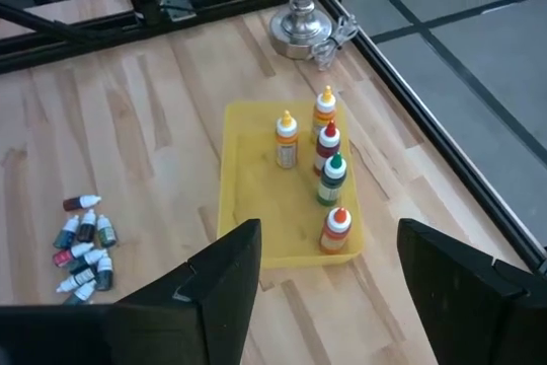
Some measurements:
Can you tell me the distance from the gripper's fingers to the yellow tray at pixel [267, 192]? 410 millimetres
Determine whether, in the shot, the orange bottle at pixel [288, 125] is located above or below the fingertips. above
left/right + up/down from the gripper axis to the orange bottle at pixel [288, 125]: left by 34 millimetres, down by 33 millimetres
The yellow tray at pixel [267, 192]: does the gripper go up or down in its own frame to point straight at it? down
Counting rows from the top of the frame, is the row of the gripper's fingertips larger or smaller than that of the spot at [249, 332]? smaller
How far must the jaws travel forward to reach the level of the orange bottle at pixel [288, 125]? 353 millimetres
